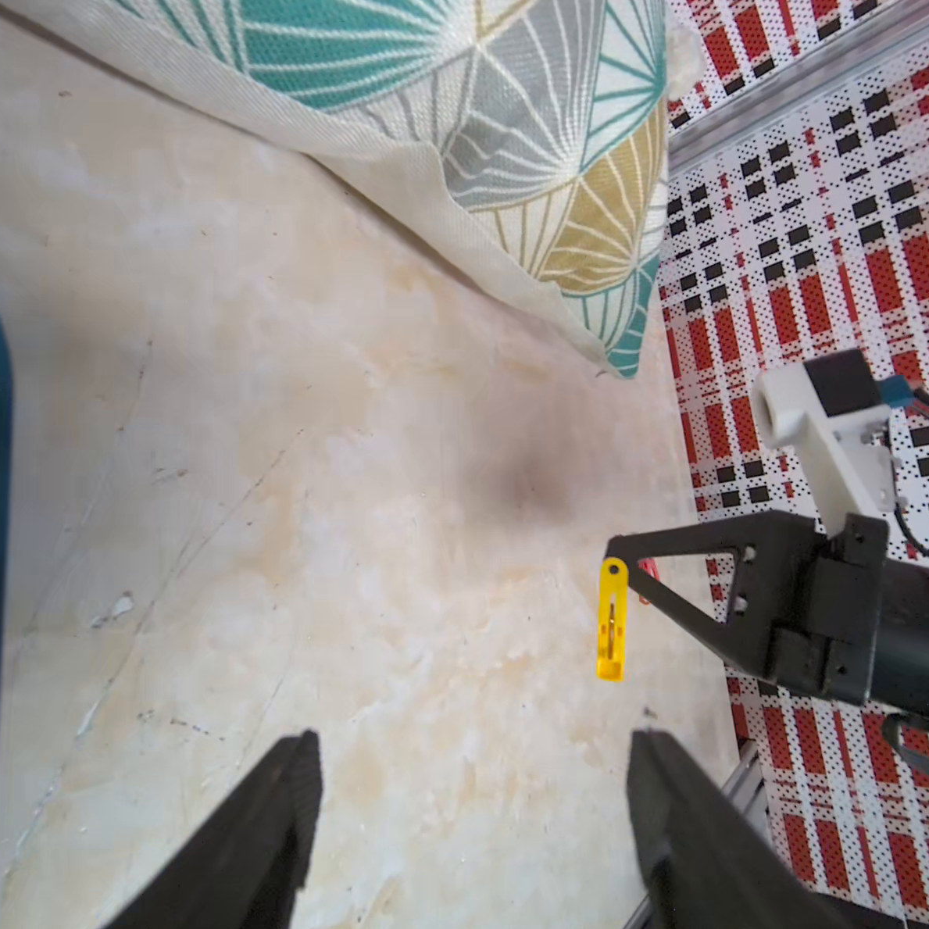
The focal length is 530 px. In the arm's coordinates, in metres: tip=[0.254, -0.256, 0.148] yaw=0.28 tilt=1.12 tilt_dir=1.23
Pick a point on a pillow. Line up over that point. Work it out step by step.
Pillow: at (487, 112)
Going straight down, the gripper lands at: (159, 720)
Gap right in the picture ≈ 0.025 m
Gap up in the picture ≈ 0.188 m
Picture right, in the arm's axes = (cos(yaw), sin(yaw)) = (cos(0.28), sin(0.28)) = (0.961, 0.276)
Picture up, in the arm's axes = (-sin(yaw), cos(yaw)) = (-0.276, 0.961)
Move = gap right * picture right + gap up * picture up = 0.025 * (0.961, 0.276) + 0.188 * (-0.276, 0.961) = (-0.028, 0.188) m
Target = tip + move = (0.254, -0.256) + (-0.028, 0.188) = (0.226, -0.068) m
Length of the move = sqrt((-0.028)^2 + 0.188^2) = 0.190 m
Lined up before the move (within 0.02 m)? 0.190 >= 0.02, so no
